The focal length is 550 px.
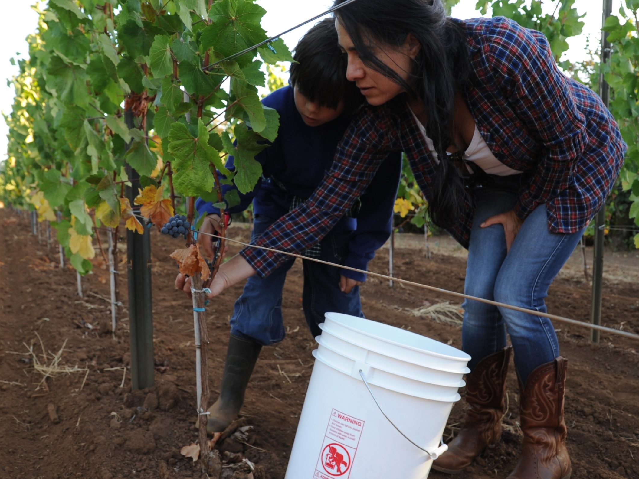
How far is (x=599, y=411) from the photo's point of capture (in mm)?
2107

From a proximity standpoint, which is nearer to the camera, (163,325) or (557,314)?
(163,325)

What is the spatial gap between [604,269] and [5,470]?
20.8 feet

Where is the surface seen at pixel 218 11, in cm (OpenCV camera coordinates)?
(-22, -49, 119)

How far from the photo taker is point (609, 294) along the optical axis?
4549mm

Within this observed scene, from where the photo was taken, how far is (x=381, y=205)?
6.72 feet

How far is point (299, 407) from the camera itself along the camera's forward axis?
2.14 metres

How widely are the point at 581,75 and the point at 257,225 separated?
33.4ft

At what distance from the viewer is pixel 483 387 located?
5.68 feet

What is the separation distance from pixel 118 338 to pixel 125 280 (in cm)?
175

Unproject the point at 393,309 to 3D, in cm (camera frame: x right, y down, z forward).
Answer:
(54, 51, 400)

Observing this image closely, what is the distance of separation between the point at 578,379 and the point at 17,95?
593 cm

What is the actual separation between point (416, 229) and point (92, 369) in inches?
357

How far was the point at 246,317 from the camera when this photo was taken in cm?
187

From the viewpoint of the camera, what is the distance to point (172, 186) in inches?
56.1

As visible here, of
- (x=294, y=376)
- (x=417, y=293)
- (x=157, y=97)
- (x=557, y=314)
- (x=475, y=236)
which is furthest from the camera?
(x=417, y=293)

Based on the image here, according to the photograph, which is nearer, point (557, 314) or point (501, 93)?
point (501, 93)

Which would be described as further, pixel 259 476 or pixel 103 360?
pixel 103 360

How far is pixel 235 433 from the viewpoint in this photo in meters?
1.78

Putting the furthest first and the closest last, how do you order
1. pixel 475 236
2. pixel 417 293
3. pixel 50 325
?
pixel 417 293 → pixel 50 325 → pixel 475 236

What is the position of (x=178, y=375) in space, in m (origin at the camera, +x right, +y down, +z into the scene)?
(-0.59, 0.57, 2.30)

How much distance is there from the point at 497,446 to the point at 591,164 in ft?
3.15

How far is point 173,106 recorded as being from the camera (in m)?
1.34
